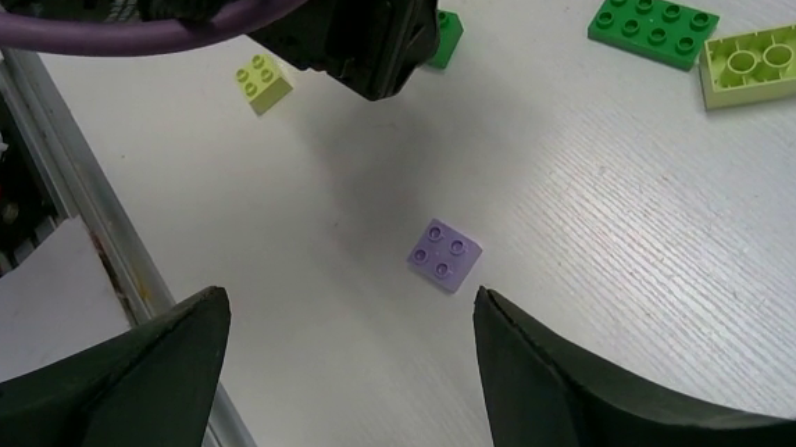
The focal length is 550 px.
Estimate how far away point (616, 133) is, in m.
0.319
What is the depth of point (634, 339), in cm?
29.0
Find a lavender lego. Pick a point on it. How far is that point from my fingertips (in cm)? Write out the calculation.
Where the fingertips would meet: at (351, 300), depth ≈ 14.9 cm
Lavender lego: at (443, 256), depth ≈ 32.1 cm
Ahead = object depth - fingertip depth = 32.1 - 14.9 = 17.2 cm
Right of the fingertips ≈ 4.7 cm
Down from the fingertips ≈ -0.7 cm
Straight-line distance = √(ahead² + right² + down²) = √(17.2² + 4.7² + (-0.7)²) = 17.8 cm
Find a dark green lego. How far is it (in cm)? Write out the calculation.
Pixel: (666, 31)
Opposite edges: (600, 9), (701, 43)
Span in pixels = √((701 - 600)² + (43 - 9)²) = 107 px
Physical span ≈ 6.1 cm
Distance from the camera = focal length · physical span / span in pixels = 550 · 6.1 / 107 = 31.4 cm
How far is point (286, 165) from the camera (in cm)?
40.4
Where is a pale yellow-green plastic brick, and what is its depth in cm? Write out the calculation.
Pixel: (757, 65)
Opposite edges: (752, 32), (764, 99)
Span in pixels = √((764 - 752)² + (99 - 32)²) = 68 px
Physical span ≈ 3.6 cm
Distance from the camera = focal length · physical span / span in pixels = 550 · 3.6 / 68 = 29.1 cm
